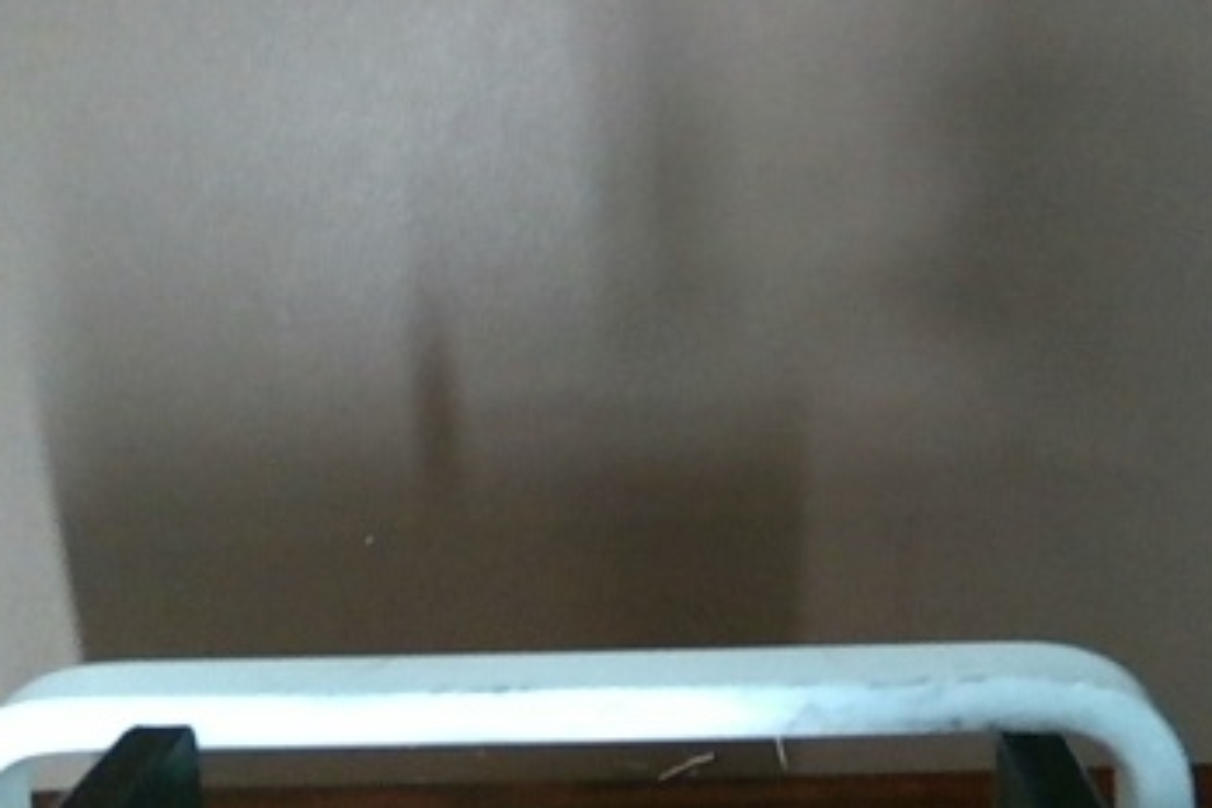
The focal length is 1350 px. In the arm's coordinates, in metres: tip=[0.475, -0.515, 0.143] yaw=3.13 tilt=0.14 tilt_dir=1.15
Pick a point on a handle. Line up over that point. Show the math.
Handle: pixel (572, 708)
Going straight down, the gripper lands at: (611, 713)
Gap right in the picture: about -0.005 m
Gap up in the picture: about 0.000 m
Picture right, in the arm's axes = (cos(yaw), sin(yaw)) = (cos(3.13), sin(3.13)) = (-1.000, 0.012)
Picture up, in the arm's axes = (-sin(yaw), cos(yaw)) = (-0.012, -1.000)
Move = gap right * picture right + gap up * picture up = -0.005 * (-1.000, 0.012) + 0.000 * (-0.012, -1.000) = (0.005, 0.000) m
New position = tip + move = (0.475, -0.515) + (0.005, 0.000) = (0.480, -0.515) m
Distance to move = sqrt(0.005^2 + 0.000^2) = 0.005 m
Already lined up (within 0.02 m)? 0.005 < 0.02, so yes
